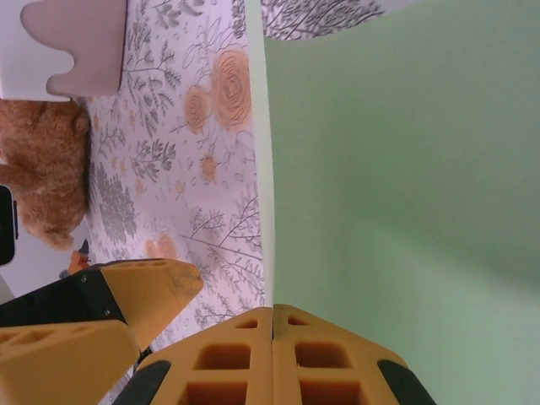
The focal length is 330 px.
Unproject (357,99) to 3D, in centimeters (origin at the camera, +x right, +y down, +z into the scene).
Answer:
(3.1, -3.7, 11.9)

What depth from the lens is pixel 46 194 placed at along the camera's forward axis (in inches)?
17.49

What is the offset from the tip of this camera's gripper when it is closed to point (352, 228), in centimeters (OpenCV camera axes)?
(3.2, -2.4, 3.8)

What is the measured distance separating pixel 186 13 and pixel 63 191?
0.363m

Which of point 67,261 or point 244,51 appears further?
point 67,261

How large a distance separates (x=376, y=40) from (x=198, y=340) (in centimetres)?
10.5

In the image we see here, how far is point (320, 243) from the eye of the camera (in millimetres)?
146

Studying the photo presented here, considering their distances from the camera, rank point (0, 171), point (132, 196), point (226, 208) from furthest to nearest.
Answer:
1. point (0, 171)
2. point (132, 196)
3. point (226, 208)

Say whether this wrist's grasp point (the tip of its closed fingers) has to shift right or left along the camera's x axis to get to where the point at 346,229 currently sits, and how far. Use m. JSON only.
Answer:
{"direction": "right", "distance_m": 0.030}

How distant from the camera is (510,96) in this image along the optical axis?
0.279ft

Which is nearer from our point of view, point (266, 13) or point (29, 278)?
point (266, 13)

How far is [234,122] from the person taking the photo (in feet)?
0.591

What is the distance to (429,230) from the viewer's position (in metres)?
0.108

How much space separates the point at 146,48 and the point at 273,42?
149mm

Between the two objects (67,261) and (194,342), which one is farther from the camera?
(67,261)

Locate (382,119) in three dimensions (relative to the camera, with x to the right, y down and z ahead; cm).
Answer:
(3.8, -2.8, 11.3)

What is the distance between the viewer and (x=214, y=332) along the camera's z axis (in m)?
0.075

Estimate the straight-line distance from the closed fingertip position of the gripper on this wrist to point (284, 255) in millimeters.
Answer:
72

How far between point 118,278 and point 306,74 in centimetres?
16.4

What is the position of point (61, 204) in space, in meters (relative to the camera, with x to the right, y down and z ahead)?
(-0.295, 0.004, 0.464)

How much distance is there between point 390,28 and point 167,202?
0.699 ft

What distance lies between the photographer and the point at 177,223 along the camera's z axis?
0.263 m

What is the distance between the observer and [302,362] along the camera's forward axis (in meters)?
0.073

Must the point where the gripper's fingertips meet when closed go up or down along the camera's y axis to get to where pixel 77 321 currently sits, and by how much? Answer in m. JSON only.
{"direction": "down", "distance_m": 0.036}

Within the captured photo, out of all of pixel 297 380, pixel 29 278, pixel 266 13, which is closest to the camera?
pixel 297 380

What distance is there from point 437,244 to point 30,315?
193 mm

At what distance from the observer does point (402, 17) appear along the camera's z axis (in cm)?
10.2
